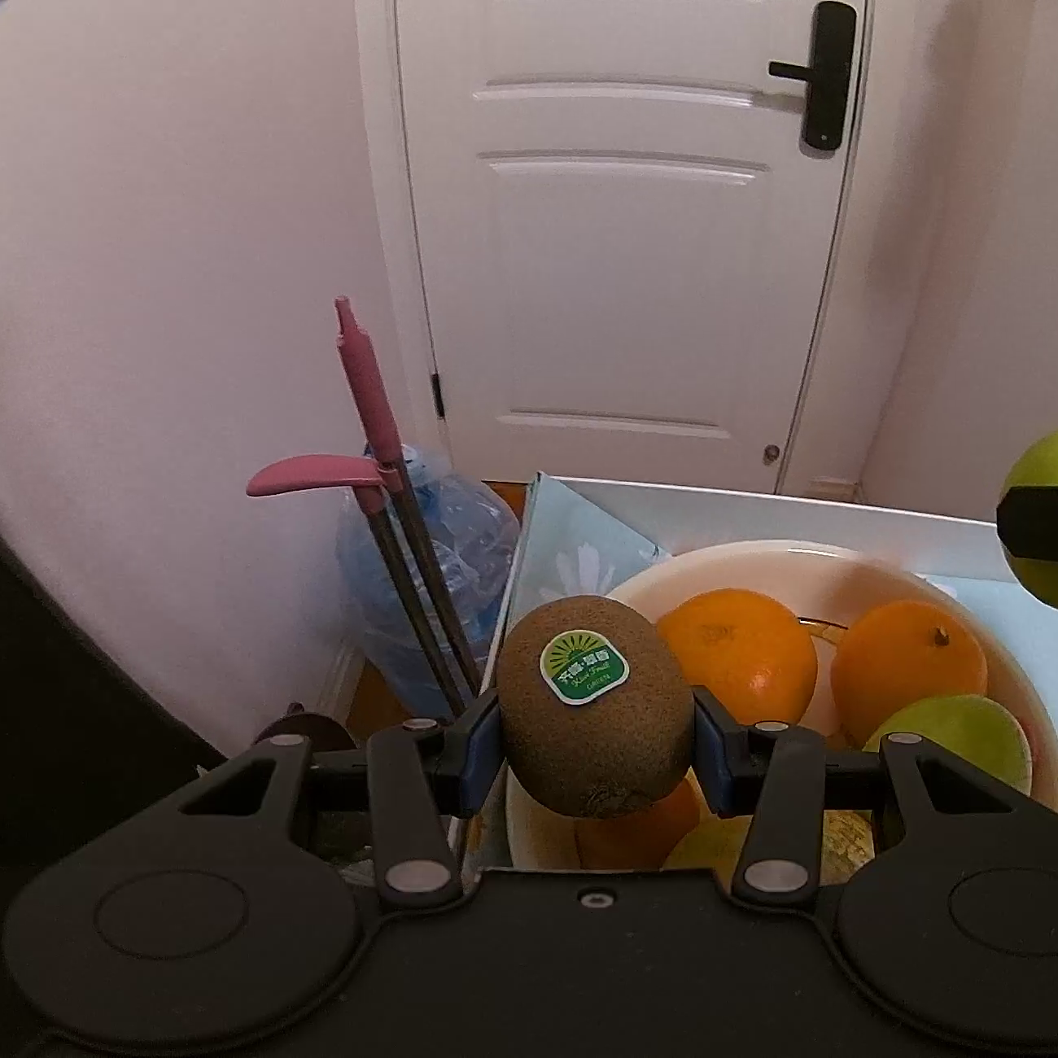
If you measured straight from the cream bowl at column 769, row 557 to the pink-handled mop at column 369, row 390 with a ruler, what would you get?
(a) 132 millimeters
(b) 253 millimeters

b

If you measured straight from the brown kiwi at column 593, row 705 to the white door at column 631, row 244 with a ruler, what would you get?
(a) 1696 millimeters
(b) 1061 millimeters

b

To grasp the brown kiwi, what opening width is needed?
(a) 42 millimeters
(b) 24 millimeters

a

